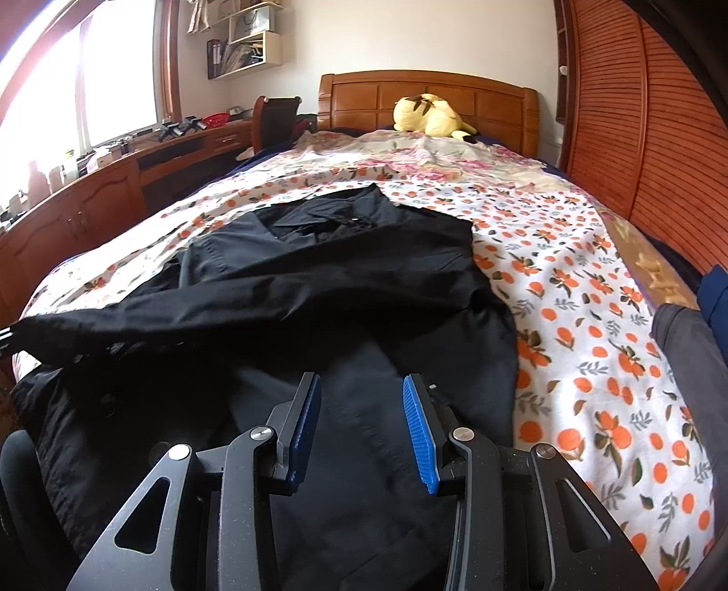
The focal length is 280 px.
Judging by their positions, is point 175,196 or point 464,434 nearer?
point 464,434

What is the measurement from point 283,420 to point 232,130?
74.28 inches

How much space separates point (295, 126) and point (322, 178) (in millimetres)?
997

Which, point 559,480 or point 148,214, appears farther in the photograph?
point 148,214

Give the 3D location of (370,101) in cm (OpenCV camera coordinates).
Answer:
(8.1, -127.5, 140.0)

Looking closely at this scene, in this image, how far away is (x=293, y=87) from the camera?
1533mm

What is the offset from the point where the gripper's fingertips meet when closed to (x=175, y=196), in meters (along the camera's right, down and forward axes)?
(-0.967, -0.637, 1.070)

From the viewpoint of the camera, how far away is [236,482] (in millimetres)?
56

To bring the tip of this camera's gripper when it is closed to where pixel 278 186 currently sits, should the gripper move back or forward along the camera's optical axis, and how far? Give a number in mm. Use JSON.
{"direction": "forward", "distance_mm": 485}

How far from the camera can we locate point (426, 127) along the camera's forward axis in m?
1.23

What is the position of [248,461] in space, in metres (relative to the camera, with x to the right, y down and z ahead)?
(-0.029, 0.041, 0.065)

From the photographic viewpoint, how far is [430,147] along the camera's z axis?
3.711ft

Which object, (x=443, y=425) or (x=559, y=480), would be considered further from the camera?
(x=443, y=425)

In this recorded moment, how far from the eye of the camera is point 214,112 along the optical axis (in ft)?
5.22

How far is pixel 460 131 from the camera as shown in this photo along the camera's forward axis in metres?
1.18

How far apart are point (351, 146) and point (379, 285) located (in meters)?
1.26

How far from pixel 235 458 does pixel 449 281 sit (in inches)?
9.35

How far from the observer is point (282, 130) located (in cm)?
122.5

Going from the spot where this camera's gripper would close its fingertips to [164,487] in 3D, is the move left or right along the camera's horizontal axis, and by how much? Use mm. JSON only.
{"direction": "left", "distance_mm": 55}

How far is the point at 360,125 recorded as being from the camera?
4.874 feet

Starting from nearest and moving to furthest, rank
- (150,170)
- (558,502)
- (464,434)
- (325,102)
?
(558,502) < (464,434) < (150,170) < (325,102)

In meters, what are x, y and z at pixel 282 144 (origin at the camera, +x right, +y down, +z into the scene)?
(-0.371, -0.817, 1.211)

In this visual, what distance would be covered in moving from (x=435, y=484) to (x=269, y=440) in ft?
0.16

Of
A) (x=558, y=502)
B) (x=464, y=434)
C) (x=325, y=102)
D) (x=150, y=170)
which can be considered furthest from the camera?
(x=325, y=102)

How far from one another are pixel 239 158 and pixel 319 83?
2.558 feet

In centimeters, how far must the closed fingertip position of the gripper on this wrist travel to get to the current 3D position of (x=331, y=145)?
144.8

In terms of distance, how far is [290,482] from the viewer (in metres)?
0.07
